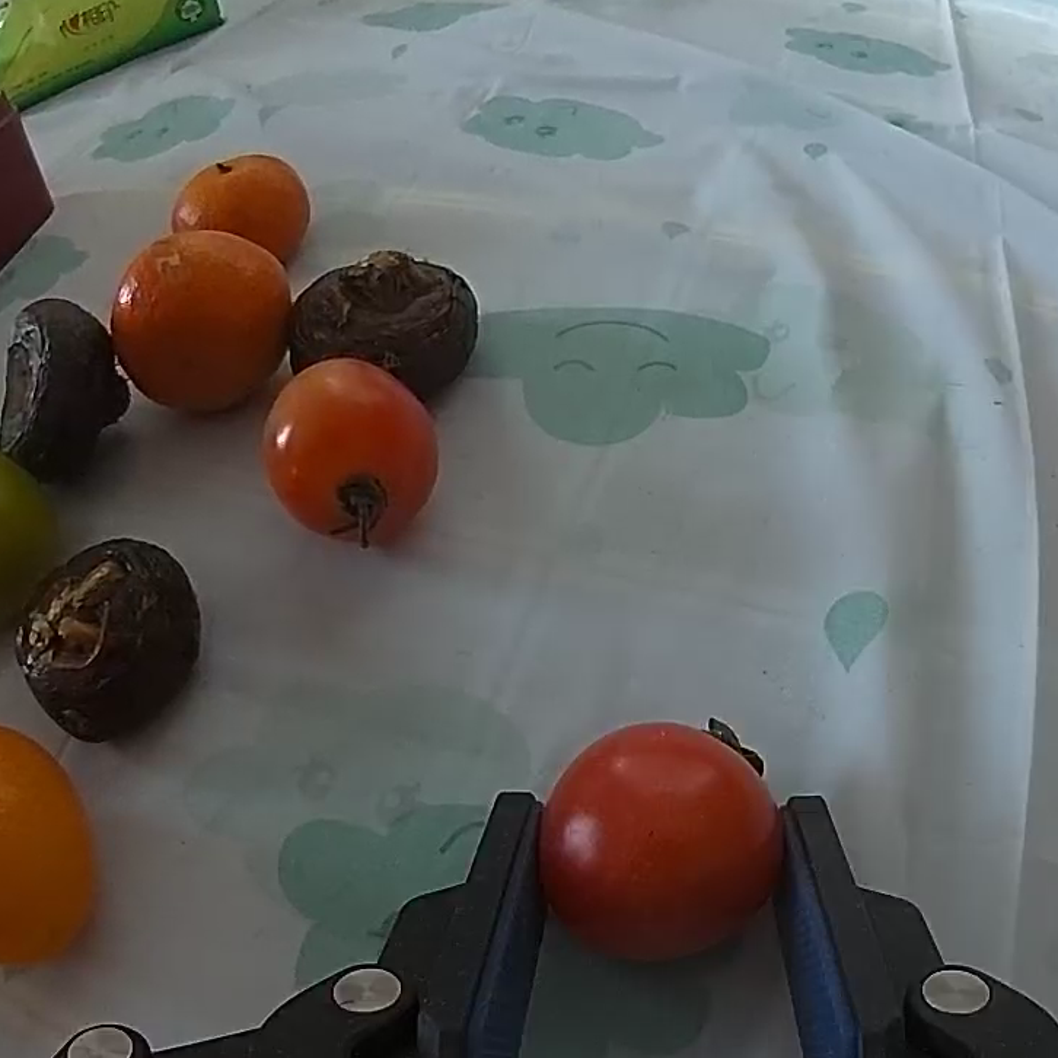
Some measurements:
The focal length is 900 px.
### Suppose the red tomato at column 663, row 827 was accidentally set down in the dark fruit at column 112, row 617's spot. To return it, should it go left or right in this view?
Right

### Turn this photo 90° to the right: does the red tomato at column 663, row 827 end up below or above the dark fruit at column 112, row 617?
Below

